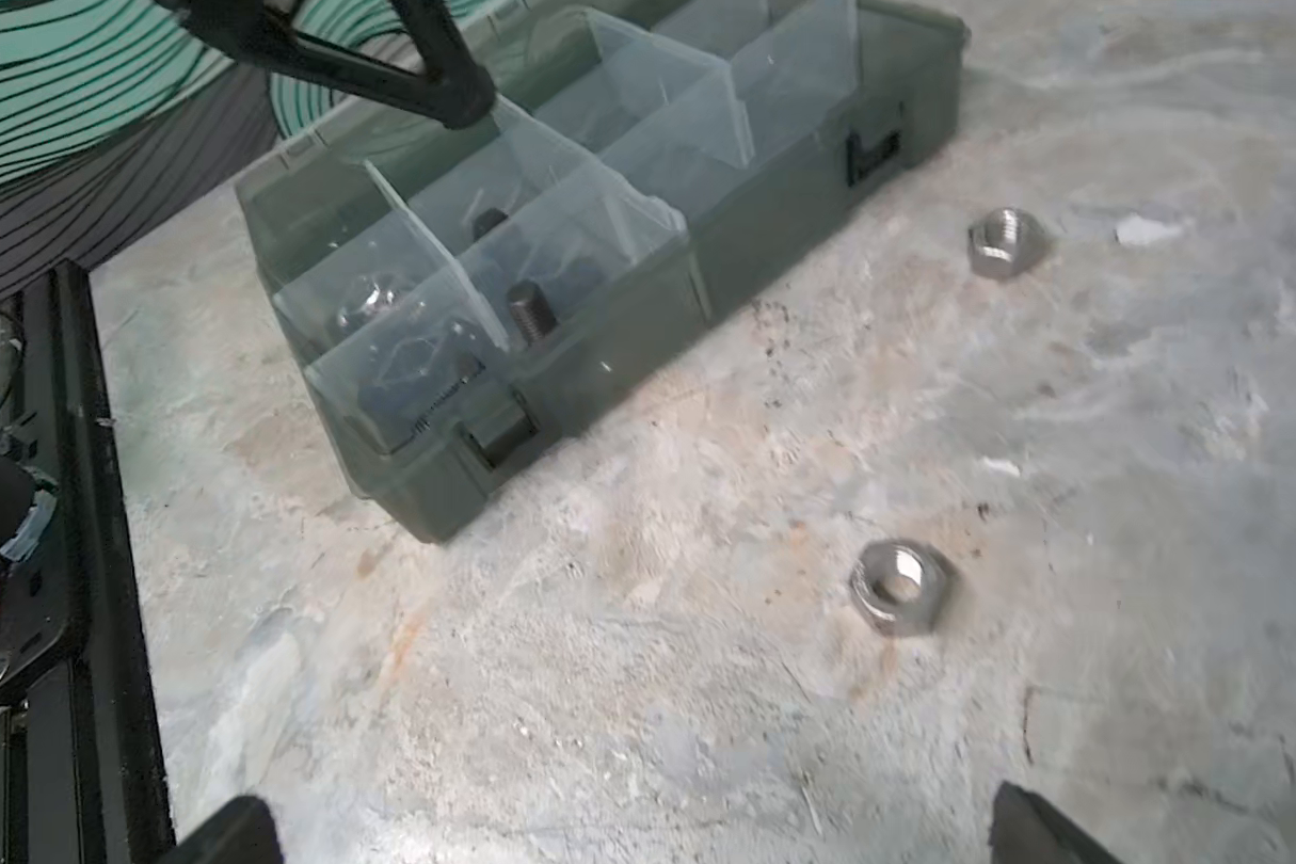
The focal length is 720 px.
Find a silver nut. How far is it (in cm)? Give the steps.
Location: (898, 574)
Endpoints: (882, 633), (912, 541)
Size in the image = sqrt((912 - 882)**2 + (633 - 541)**2) = 97 px
Physical size ~ 3.0 cm
Depth = focal length * physical size / size in the image = 720 * 3.0 / 97 = 22.3 cm
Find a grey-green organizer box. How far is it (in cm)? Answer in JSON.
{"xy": [714, 98], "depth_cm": 32.0}
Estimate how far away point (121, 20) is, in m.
0.54
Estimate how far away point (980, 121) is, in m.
0.33
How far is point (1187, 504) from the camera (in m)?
0.21
